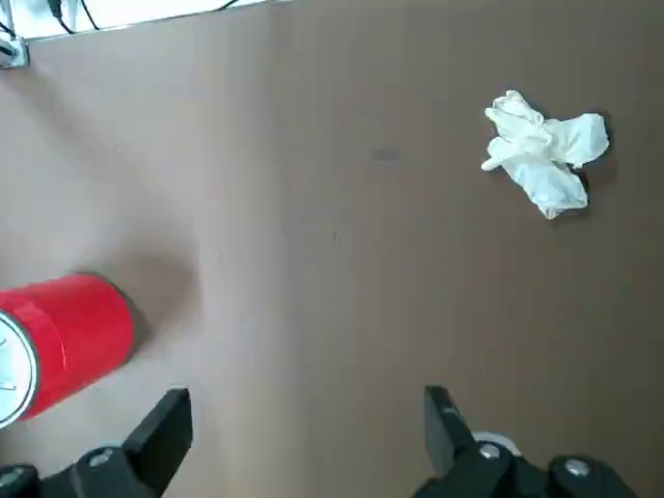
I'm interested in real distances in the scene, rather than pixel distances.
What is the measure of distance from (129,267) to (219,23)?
1.420 feet

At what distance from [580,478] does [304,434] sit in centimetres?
66.3

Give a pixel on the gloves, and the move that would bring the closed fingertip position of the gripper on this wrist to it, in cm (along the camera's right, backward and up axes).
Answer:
[546,156], offset (33.1, -44.9, 19.8)

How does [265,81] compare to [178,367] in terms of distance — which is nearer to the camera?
[265,81]

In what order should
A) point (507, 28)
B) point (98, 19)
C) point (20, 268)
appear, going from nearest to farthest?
point (507, 28), point (98, 19), point (20, 268)

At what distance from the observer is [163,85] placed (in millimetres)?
660

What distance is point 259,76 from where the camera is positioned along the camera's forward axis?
64.6 centimetres

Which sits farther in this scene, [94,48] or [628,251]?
[94,48]

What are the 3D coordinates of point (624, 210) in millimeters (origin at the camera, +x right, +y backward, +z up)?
(449, -615, 63)

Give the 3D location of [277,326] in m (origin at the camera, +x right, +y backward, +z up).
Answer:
(-0.094, -0.675, -0.127)

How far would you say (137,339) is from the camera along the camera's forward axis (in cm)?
69.9

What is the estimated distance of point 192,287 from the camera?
2.240 ft

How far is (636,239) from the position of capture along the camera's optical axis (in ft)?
2.022

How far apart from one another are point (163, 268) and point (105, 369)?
18.3 cm

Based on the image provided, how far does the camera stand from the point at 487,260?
63.7 centimetres

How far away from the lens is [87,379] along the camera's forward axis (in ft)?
1.961

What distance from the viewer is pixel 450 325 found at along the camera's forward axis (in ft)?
2.131

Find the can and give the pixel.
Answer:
[62,343]

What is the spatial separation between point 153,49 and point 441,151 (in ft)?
1.642
